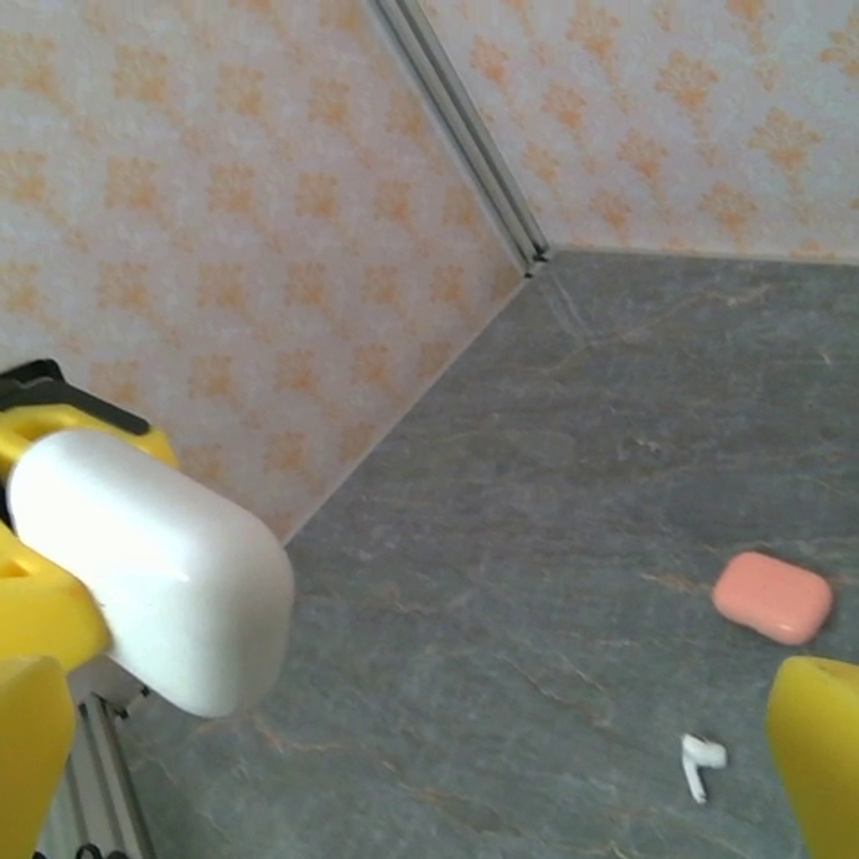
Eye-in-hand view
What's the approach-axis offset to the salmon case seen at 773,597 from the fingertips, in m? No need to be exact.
0.24 m.
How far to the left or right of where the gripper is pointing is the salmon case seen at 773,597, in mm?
201 mm to the right.
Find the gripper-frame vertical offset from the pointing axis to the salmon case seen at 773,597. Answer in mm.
187 mm down.
